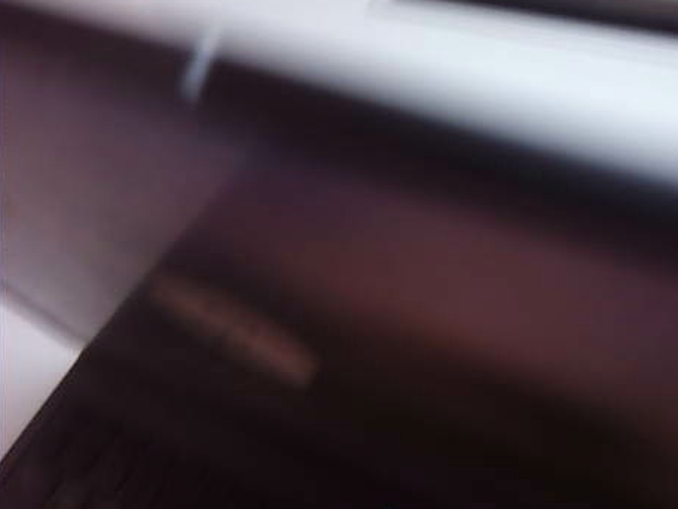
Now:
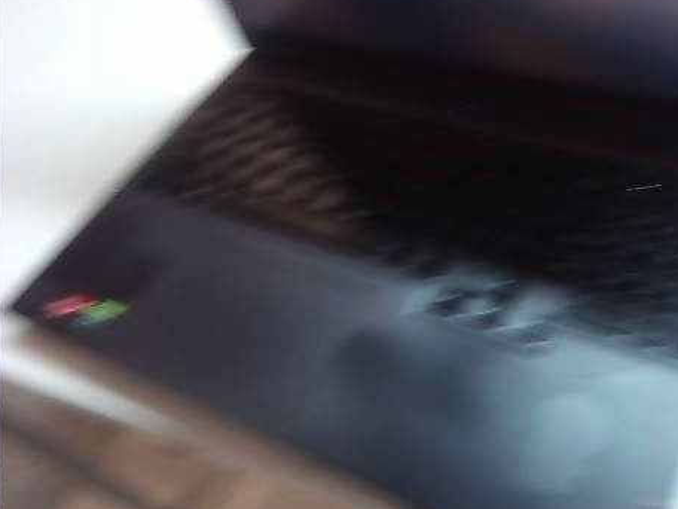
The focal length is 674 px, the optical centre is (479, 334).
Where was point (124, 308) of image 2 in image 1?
out of view
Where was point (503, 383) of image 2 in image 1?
out of view
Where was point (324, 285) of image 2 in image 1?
out of view
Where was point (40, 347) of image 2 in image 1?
out of view
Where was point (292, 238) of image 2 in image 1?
out of view
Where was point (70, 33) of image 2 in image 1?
out of view
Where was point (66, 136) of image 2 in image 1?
out of view
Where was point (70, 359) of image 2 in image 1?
out of view
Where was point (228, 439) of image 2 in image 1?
out of view
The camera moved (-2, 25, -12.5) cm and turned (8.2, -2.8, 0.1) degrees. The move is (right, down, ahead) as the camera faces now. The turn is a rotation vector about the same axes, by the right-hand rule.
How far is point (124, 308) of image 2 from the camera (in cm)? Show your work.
Match in image 1: out of view, so can't triangulate
Depth by eye ~ 35.3 cm
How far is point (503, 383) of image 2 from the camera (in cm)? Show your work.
Match in image 1: out of view, so can't triangulate
Depth by eye ~ 29.1 cm
